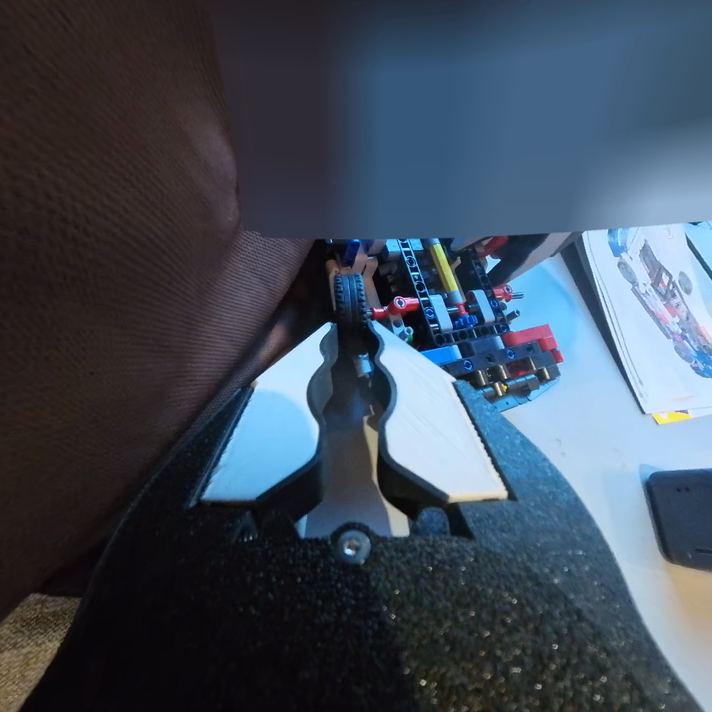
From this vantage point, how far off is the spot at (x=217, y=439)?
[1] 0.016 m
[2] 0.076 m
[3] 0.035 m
2
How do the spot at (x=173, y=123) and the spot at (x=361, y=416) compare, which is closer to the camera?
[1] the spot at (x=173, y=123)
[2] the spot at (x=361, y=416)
1
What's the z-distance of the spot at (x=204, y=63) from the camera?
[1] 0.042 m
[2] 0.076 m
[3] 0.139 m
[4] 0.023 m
2
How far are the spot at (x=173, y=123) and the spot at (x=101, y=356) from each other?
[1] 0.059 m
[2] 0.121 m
1
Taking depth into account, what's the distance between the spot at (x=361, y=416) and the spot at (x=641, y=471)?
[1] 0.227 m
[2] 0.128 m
1
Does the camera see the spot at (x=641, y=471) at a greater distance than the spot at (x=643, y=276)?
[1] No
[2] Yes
1
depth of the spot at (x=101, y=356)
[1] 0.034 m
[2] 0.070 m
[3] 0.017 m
2
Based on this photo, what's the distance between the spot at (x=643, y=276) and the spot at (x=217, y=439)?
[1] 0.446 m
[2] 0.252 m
1
